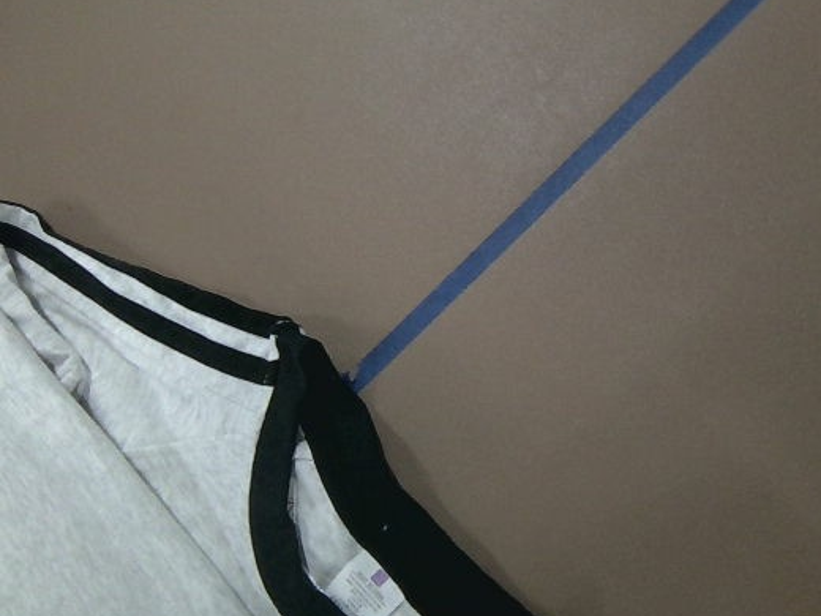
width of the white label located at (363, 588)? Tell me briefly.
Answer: About 2.6 cm across.
